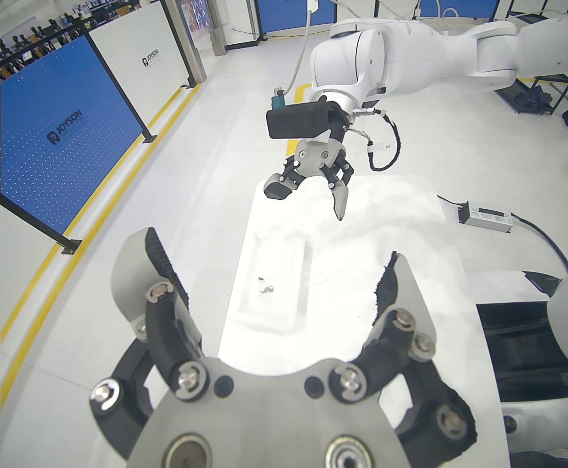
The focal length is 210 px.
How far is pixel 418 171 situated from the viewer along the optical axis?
5.199 feet

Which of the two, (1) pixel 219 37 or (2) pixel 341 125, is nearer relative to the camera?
(2) pixel 341 125

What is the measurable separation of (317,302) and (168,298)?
0.50 m

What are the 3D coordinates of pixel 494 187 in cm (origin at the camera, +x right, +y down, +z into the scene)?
(153.8, -34.7, 136.5)

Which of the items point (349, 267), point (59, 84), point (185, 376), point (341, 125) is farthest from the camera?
point (59, 84)

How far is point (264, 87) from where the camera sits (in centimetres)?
280.7

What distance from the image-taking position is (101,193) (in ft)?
6.75

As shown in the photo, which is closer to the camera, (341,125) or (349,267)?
(341,125)

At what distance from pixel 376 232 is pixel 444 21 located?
5349mm

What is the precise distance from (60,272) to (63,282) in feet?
0.41

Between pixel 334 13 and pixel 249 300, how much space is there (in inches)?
215.33

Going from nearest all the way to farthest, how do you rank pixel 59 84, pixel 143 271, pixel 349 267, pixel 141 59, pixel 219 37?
pixel 143 271, pixel 349 267, pixel 59 84, pixel 141 59, pixel 219 37

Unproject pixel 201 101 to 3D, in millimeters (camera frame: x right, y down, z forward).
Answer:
(-990, -1918, 2923)

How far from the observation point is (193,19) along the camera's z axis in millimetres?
3376

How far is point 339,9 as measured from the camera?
11.804 ft

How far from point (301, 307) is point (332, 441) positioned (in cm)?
50.1

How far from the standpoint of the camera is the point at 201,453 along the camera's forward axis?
4.9cm

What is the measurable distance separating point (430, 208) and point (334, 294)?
40.9 centimetres

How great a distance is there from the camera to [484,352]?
0.41 m

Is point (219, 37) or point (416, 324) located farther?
point (219, 37)

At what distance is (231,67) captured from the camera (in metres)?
3.55

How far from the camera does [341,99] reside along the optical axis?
0.958 ft

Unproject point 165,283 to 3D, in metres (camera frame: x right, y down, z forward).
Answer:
(-0.044, 0.019, 0.087)
